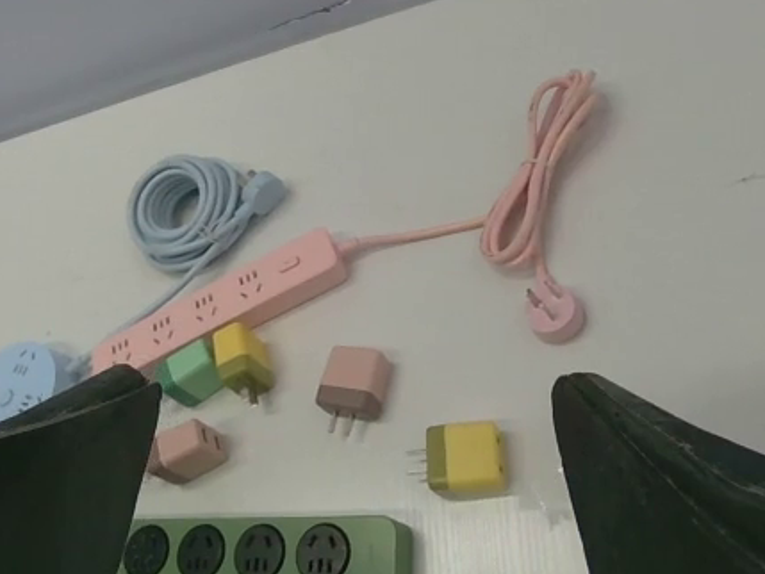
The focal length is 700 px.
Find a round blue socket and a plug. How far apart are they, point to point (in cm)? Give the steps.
Round blue socket: pixel (25, 373), depth ≈ 60.5 cm
Plug: pixel (553, 307), depth ≈ 45.9 cm
Offset in the image plane ≈ 42.3 cm
Depth offset = 60.5 − 45.9 = 14.6 cm
Straight-line distance = √(offset in the image plane² + depth offset²) = √(42.3² + 14.6²) = 44.7 cm
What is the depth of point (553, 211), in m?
0.52
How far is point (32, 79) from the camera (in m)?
0.83
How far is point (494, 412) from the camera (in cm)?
46.1
